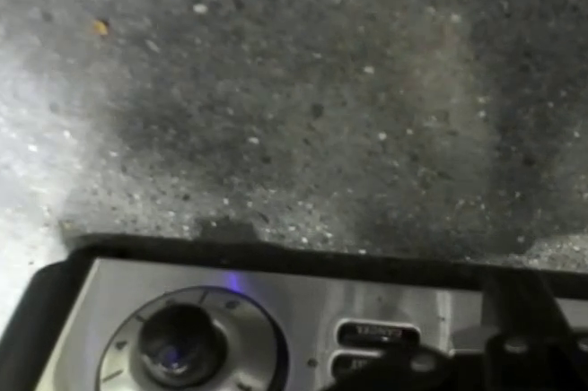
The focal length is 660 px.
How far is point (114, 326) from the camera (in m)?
0.19
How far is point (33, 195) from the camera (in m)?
0.21
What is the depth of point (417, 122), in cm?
16.7
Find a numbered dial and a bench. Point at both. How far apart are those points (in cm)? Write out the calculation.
Numbered dial: at (190, 368), depth ≈ 17.3 cm
Bench: at (370, 99), depth ≈ 16.2 cm
Gap in the image plane ≈ 8.3 cm
Depth gap = 17.3 - 16.2 = 1.1 cm
Distance = √(gap in the image plane² + depth gap²) = √(8.3² + 1.1²) = 8.4 cm
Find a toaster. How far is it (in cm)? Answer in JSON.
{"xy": [316, 307], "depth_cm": 20.0}
